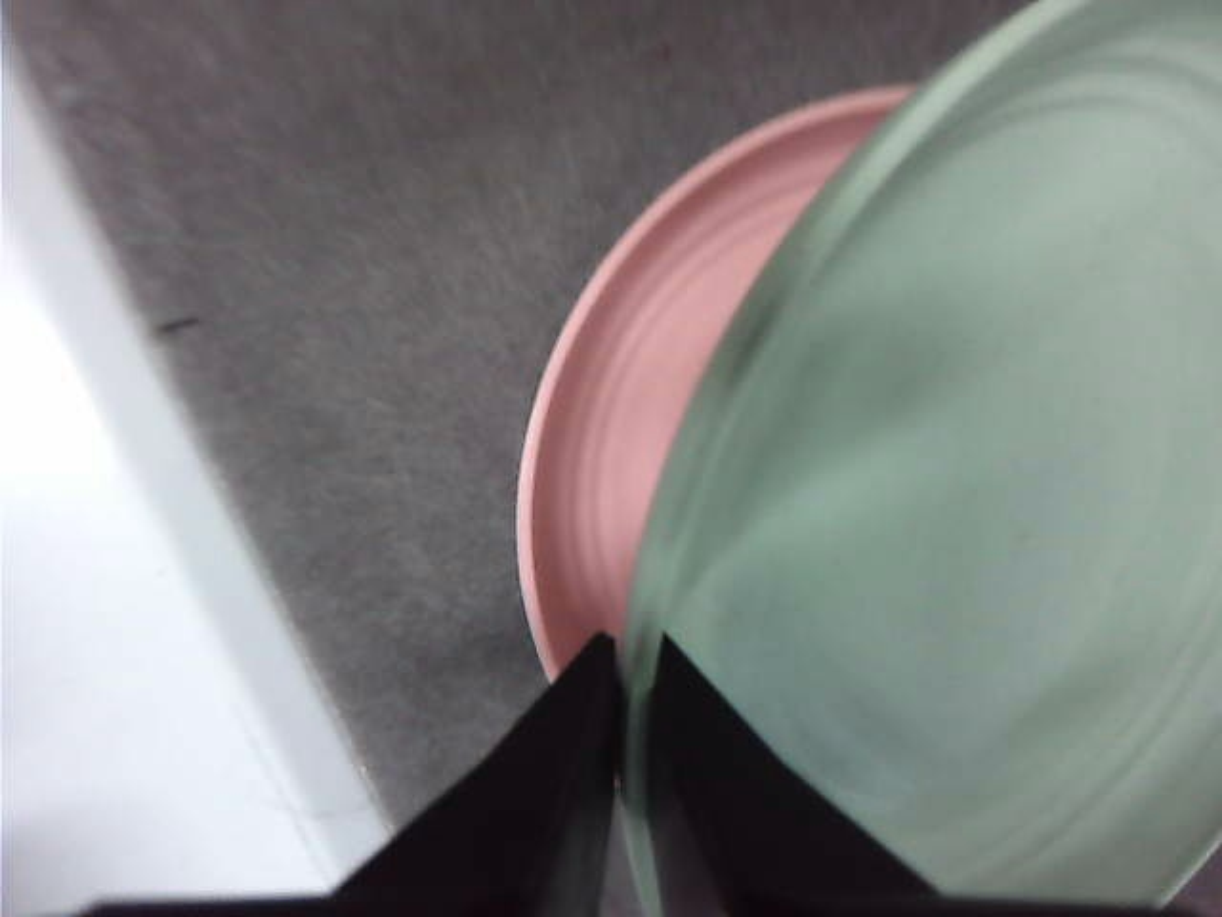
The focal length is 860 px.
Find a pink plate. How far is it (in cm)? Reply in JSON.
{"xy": [646, 323], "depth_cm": 21.3}
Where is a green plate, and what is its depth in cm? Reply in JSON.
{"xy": [930, 549], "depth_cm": 15.9}
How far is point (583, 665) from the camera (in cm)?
10.9
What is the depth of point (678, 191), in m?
0.20
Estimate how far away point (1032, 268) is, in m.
0.14
